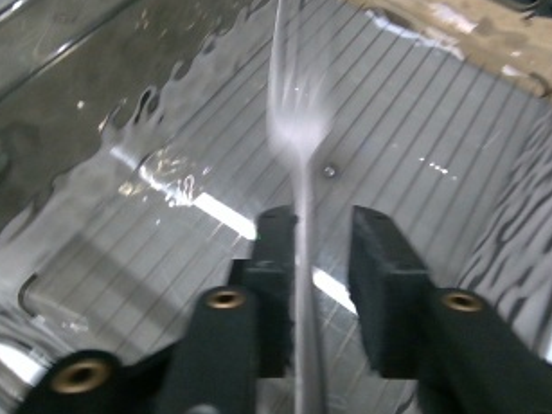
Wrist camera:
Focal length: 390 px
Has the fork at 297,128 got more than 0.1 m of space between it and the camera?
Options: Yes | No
Yes

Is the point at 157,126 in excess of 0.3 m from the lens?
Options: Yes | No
No

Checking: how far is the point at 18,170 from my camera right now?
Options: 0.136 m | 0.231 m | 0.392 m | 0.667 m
0.136 m

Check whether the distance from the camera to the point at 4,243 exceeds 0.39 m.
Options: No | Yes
No

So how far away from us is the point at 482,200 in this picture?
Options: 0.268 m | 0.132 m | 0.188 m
0.188 m

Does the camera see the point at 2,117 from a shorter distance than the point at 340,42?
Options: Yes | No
Yes

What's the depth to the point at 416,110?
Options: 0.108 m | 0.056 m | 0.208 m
0.208 m

